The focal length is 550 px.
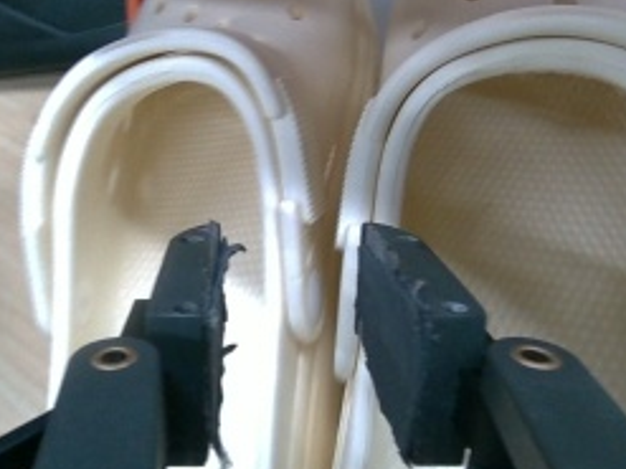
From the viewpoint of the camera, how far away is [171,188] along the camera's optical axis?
17.4 cm

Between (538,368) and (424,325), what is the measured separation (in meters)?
0.014

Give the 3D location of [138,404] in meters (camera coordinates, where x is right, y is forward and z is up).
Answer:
(-0.020, 0.060, -0.019)

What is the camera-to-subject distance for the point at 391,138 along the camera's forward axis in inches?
5.06

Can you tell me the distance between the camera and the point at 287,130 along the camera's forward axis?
126mm

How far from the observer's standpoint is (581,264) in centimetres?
14.4

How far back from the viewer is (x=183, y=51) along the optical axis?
134 millimetres

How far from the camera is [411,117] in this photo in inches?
4.93

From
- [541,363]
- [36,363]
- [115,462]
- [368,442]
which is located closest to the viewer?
[115,462]

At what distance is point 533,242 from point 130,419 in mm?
122

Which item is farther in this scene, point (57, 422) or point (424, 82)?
point (424, 82)

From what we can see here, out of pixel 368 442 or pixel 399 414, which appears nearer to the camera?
pixel 399 414

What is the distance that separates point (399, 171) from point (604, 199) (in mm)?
56

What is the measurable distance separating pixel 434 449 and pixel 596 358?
0.072m

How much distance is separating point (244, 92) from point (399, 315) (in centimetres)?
7.1

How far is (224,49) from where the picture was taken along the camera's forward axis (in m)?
0.131

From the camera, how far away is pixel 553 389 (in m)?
0.067

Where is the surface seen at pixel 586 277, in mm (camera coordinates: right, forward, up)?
(66, 142, -11)

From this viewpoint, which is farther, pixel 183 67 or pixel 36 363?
pixel 36 363

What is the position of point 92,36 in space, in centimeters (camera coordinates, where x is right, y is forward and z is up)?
(-12.4, 29.8, 11.1)

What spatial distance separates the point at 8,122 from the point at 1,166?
34mm

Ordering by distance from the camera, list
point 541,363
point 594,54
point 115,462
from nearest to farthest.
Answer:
point 115,462, point 541,363, point 594,54

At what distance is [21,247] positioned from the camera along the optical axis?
265 mm
